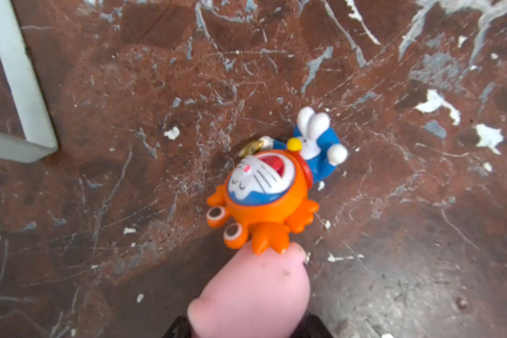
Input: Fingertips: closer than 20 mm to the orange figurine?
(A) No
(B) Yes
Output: A
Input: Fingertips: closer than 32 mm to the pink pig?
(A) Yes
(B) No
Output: A
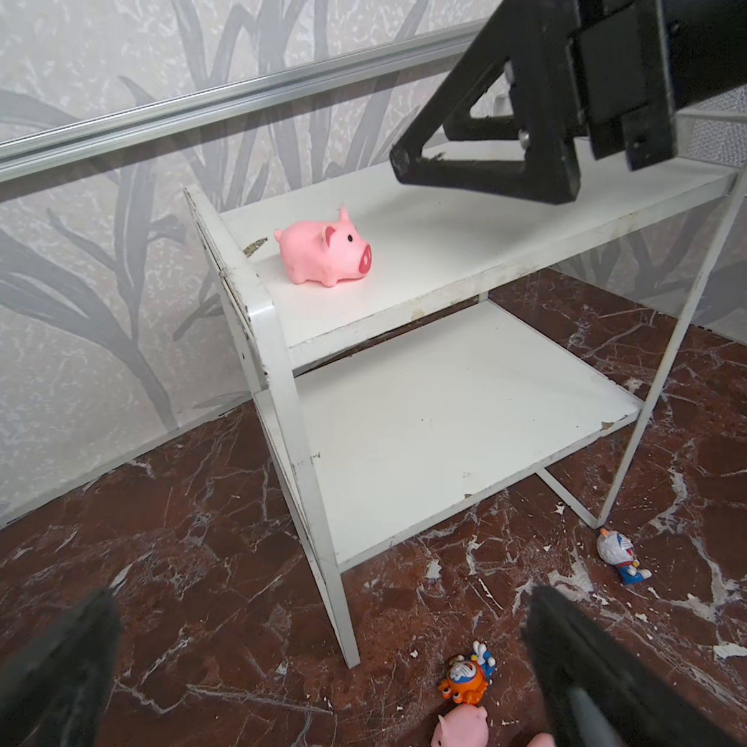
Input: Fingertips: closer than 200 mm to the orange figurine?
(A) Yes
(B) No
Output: B
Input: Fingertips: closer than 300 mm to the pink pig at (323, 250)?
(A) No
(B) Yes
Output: B
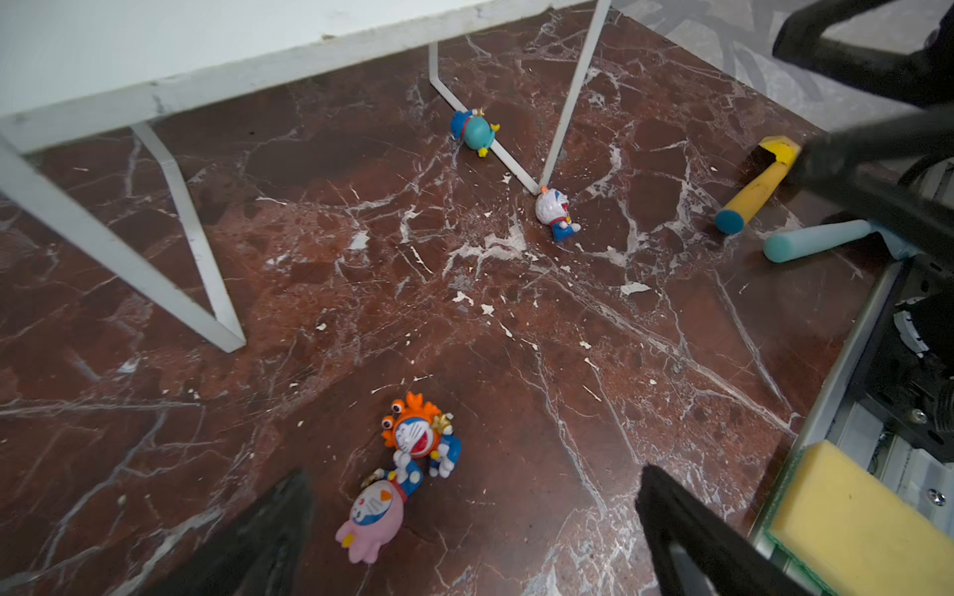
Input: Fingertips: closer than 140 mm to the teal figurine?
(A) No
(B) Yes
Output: A
